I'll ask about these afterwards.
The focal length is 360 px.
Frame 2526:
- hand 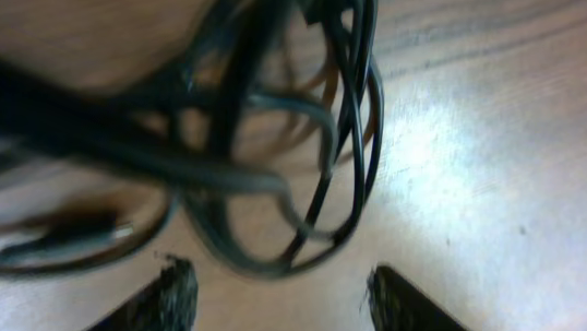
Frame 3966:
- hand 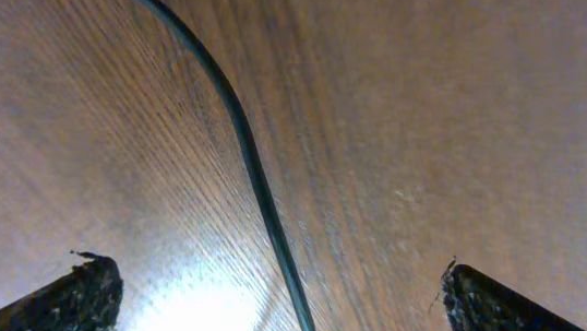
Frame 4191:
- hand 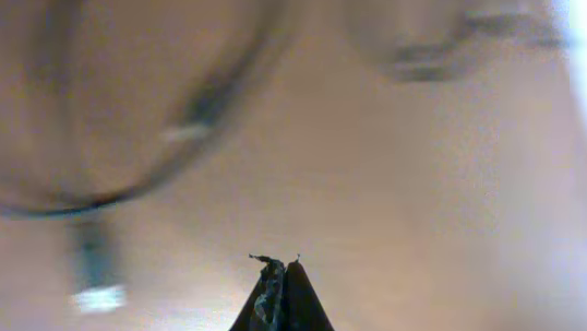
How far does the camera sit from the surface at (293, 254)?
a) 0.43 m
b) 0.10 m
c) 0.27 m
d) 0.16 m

c

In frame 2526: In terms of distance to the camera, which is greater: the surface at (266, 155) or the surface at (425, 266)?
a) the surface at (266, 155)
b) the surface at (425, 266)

b

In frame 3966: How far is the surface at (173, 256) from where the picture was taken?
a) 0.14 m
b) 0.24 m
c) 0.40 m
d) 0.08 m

a

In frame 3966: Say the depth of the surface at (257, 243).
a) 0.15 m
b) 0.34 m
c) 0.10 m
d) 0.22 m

a

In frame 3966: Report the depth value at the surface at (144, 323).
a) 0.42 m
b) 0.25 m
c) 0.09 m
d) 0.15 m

d

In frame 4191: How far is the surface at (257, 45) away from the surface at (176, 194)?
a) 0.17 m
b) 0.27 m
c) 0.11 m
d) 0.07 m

c

